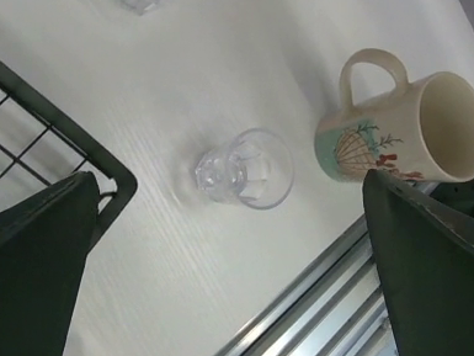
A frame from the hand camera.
Measure the sideways offset of the mug from the jaws. [meters] Right: 0.141 meters.
Please report the left/right offset of the handle from the gripper. [meters] Right: 0.126 meters.
